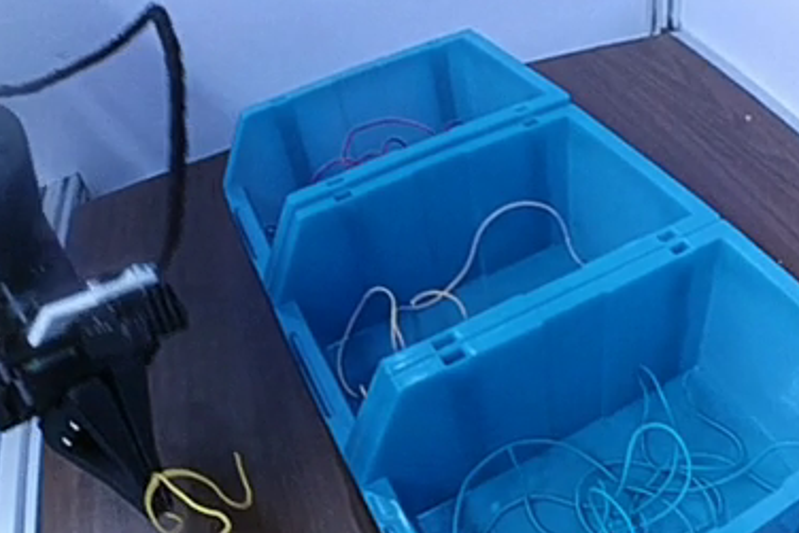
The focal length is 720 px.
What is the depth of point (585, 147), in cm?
46.6
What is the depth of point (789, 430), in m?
0.377
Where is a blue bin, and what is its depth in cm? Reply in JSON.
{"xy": [453, 88], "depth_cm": 59.1}
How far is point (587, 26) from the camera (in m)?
0.821
